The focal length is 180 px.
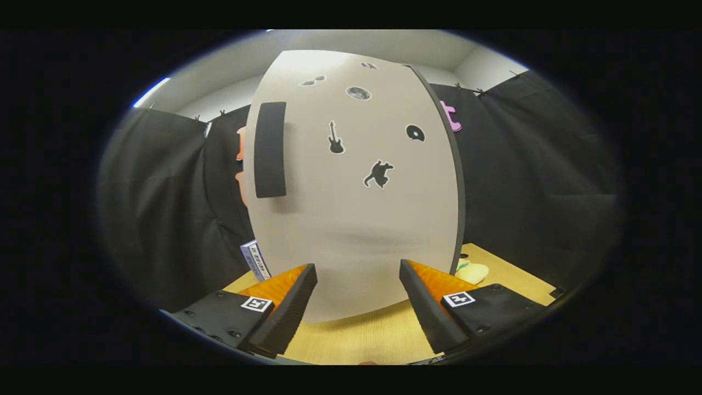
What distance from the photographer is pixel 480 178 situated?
2.906 ft

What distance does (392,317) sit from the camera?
1.317ft

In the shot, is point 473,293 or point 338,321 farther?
point 338,321

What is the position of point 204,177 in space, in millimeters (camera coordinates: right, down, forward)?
(-1063, -220, 916)

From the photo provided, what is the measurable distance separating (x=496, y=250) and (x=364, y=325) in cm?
103.5

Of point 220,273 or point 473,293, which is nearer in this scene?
point 473,293

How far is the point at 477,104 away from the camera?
33.52 inches

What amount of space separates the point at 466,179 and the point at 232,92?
232.9 cm

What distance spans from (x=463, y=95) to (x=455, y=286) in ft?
4.679

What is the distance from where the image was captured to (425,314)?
8.4 cm

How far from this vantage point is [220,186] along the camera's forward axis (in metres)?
0.953

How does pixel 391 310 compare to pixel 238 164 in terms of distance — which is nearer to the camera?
pixel 391 310

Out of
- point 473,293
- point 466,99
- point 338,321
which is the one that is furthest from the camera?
point 466,99

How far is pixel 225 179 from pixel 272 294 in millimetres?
1225

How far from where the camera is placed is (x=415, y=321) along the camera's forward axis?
0.367 meters

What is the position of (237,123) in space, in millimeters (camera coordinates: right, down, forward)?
(-883, -700, 993)

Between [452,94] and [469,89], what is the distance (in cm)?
22.4

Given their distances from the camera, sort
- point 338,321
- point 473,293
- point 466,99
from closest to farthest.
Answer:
point 473,293, point 338,321, point 466,99

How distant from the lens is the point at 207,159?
0.937 m

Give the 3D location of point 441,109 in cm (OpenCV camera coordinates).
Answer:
(20.4, -25.7, 33.2)

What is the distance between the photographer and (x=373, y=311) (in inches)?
17.63

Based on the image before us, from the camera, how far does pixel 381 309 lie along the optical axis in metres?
0.457

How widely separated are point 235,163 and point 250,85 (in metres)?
1.130
